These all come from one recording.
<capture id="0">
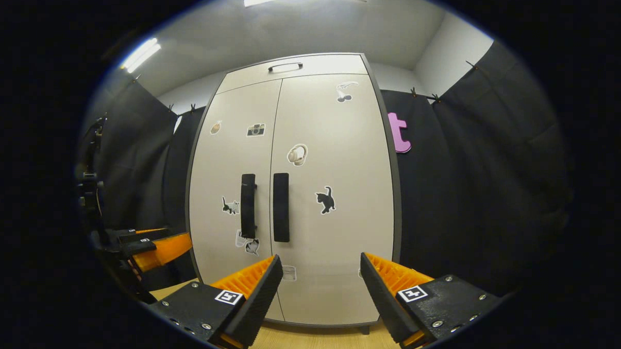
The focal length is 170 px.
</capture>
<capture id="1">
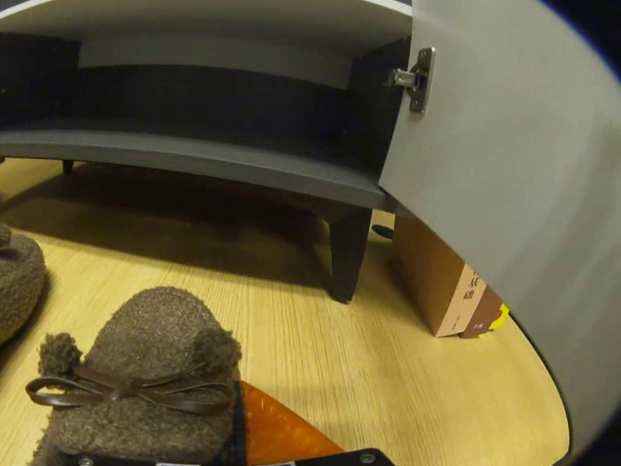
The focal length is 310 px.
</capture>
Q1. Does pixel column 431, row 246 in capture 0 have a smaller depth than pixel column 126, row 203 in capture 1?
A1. Nope.

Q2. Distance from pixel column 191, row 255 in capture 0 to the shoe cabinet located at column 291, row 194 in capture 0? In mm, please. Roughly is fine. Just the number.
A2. 353

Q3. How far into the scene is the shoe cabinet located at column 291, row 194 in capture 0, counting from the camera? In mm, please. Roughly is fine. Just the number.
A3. 327

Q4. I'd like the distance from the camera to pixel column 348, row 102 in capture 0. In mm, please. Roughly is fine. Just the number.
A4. 362

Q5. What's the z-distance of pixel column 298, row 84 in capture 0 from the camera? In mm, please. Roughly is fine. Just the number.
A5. 400

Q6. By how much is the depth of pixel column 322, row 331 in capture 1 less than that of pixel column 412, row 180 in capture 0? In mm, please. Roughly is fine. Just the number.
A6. 479

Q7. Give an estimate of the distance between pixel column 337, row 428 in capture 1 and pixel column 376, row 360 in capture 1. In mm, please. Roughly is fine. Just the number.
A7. 77

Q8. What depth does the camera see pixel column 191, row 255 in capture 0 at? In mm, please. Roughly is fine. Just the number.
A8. 304

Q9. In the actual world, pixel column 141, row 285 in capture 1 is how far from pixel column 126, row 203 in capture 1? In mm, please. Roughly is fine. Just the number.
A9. 179

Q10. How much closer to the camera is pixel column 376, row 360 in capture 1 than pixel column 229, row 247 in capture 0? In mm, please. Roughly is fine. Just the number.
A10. 98

